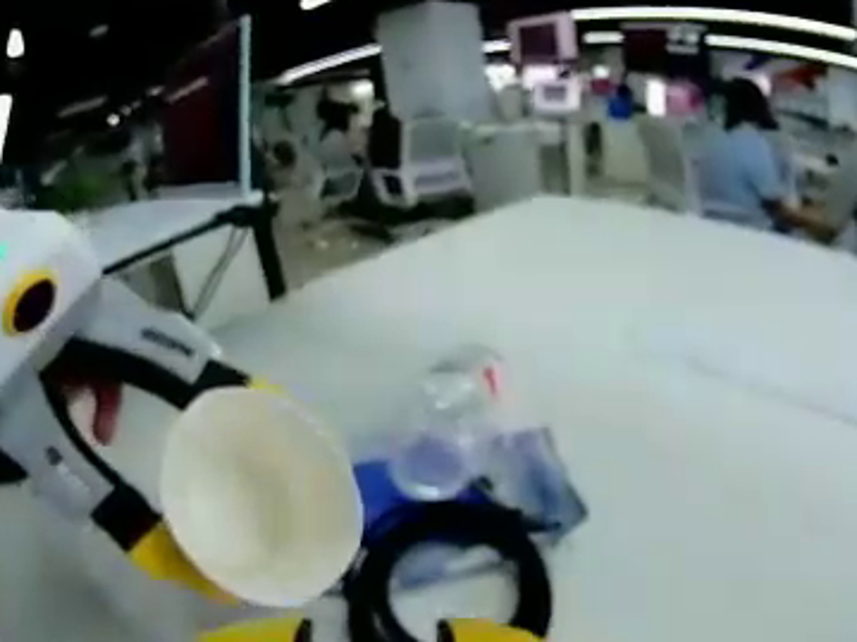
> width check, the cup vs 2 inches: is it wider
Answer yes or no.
yes
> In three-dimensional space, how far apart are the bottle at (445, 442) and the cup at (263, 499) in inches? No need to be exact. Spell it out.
five inches
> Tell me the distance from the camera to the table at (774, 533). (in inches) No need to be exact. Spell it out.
nine inches
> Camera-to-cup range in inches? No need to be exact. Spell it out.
seven inches
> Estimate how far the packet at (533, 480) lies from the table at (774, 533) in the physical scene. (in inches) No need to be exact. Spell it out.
six inches
